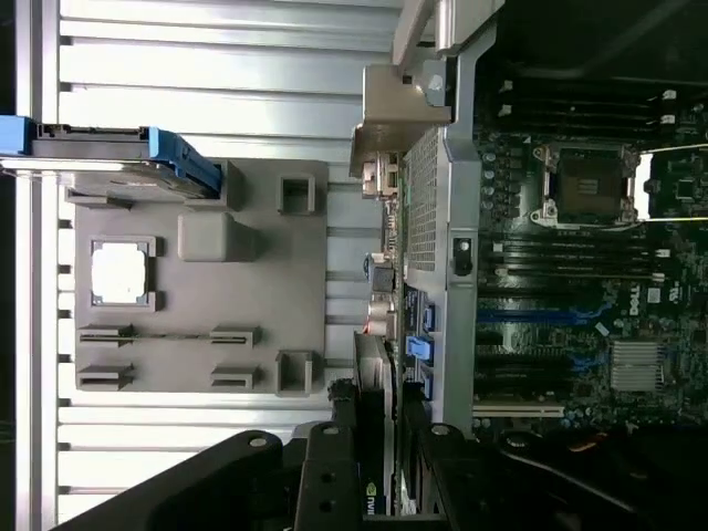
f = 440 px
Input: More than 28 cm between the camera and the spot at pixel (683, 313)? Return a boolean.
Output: True
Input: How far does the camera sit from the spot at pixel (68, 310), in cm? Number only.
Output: 38.6
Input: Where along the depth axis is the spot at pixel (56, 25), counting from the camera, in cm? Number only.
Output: 37.5
